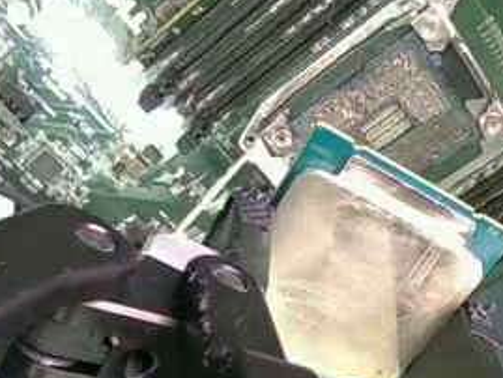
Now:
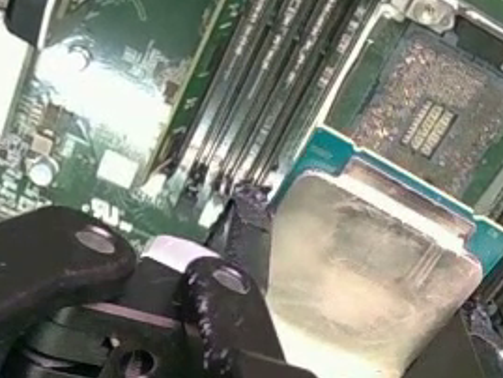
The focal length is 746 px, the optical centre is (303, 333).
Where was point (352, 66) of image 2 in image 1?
[350, 48]
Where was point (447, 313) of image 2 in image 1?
moved
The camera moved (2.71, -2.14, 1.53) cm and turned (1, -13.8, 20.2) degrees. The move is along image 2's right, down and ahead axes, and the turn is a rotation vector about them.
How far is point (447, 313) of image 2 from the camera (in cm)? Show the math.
Same point in image 1: it moved, so can't triangulate
Estimated depth ~ 14.9 cm
